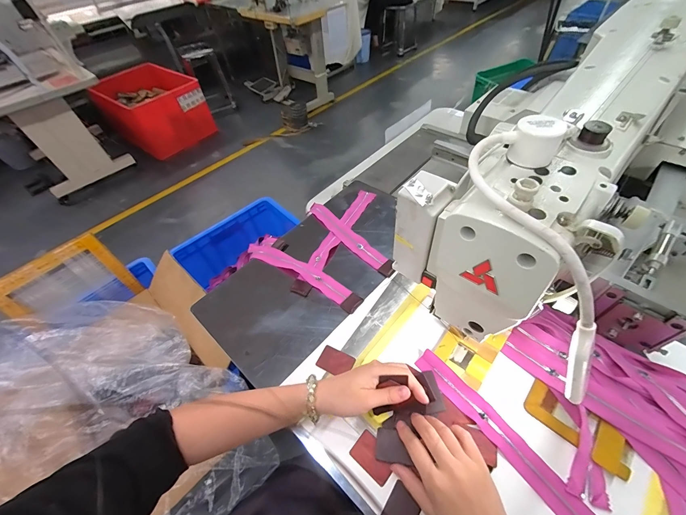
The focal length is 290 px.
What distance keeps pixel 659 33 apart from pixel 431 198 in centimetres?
48.3

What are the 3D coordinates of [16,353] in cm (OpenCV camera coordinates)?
(-68.8, 20.3, 61.8)

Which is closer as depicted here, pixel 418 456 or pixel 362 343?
pixel 418 456

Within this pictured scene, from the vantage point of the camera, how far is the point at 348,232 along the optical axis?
1.987 ft

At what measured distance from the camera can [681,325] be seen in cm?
33.3

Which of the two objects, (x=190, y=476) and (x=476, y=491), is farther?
(x=190, y=476)

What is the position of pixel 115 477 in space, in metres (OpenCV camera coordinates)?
(-0.207, 0.201, 0.267)

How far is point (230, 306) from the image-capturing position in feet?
1.71

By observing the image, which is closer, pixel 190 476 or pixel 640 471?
pixel 640 471

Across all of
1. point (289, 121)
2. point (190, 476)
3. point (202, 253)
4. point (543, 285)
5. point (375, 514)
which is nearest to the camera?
point (543, 285)

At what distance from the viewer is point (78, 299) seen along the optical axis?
0.79m

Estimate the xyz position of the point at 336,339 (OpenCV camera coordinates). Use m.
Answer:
(-0.010, 0.129, 0.461)

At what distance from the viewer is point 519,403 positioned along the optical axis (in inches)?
15.11

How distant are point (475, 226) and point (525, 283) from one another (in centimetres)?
6.2

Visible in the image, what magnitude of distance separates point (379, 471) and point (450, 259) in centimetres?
27.0

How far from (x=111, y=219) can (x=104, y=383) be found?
2055 mm

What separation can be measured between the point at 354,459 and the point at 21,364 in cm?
72.7

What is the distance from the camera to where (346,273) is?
54.2cm

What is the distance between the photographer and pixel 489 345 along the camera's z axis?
43.0 cm

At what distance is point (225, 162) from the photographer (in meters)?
2.47

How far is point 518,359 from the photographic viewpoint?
1.348 feet

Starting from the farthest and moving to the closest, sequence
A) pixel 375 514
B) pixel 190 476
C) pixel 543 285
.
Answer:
1. pixel 190 476
2. pixel 375 514
3. pixel 543 285

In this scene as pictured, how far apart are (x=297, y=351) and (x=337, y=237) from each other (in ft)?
0.79
